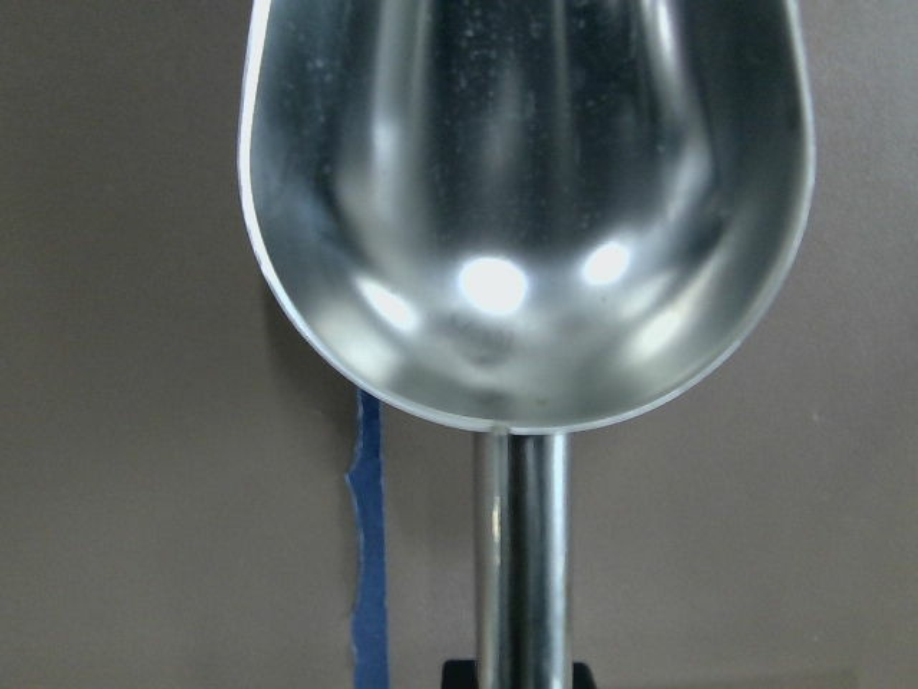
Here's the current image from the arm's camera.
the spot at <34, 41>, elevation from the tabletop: 0.0 inches
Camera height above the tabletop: 6.4 inches
